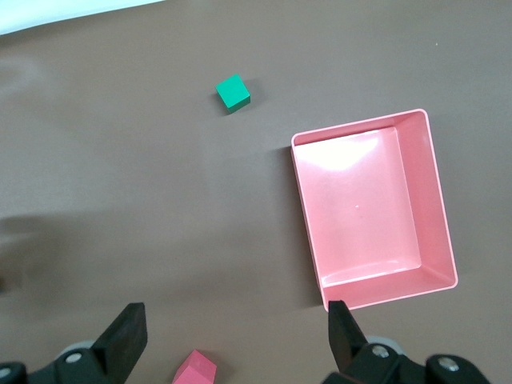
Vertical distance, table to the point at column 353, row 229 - 0 millimeters.
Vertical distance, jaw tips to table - 475 millimeters.
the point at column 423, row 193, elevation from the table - 45 millimeters.
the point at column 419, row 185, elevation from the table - 38 millimeters.
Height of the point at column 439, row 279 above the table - 71 millimeters.
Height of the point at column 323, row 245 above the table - 0 millimeters.
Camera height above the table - 637 millimeters.
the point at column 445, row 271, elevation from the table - 73 millimeters.
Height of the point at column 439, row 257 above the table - 60 millimeters.
